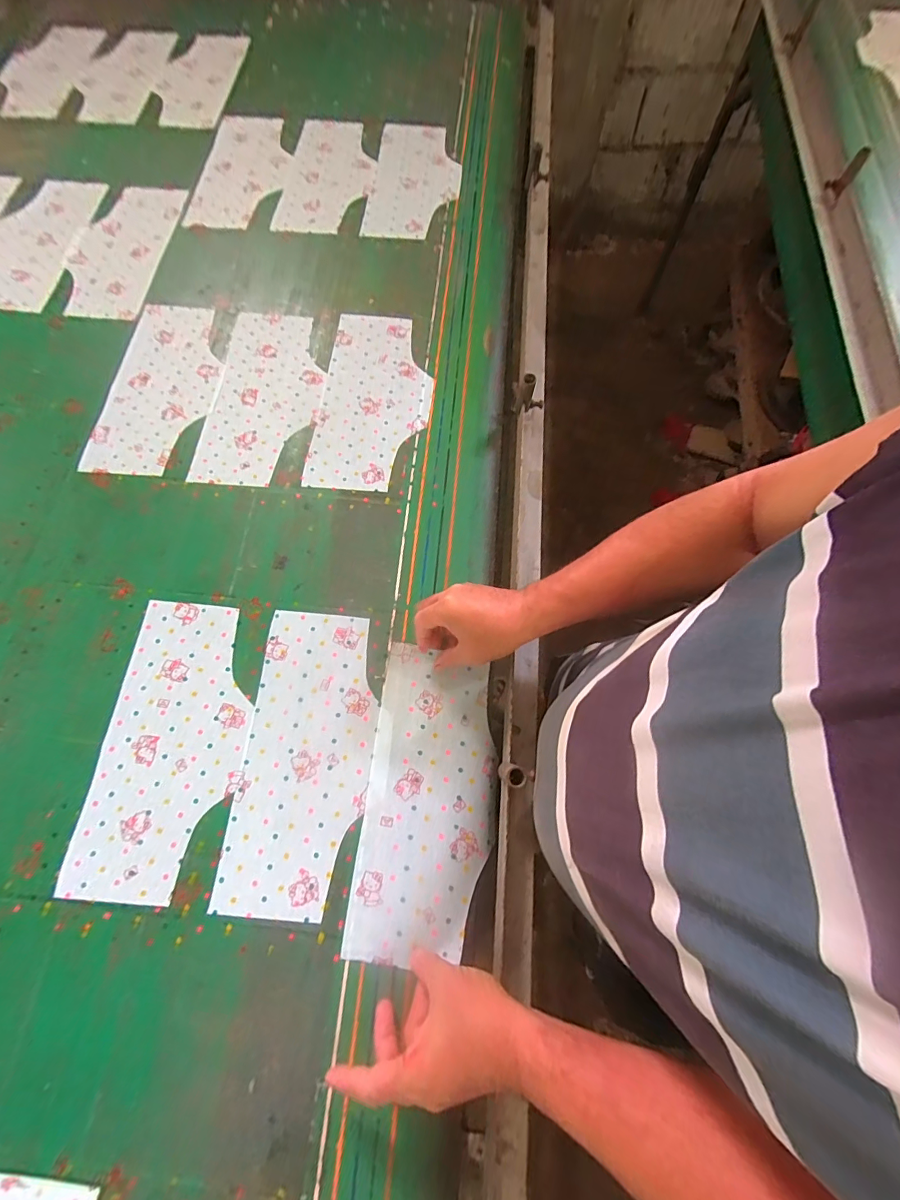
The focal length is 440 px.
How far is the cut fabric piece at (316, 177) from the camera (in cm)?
84.1
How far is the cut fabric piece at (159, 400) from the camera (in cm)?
68.3
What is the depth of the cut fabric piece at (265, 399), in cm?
67.8
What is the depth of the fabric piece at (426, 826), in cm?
50.6
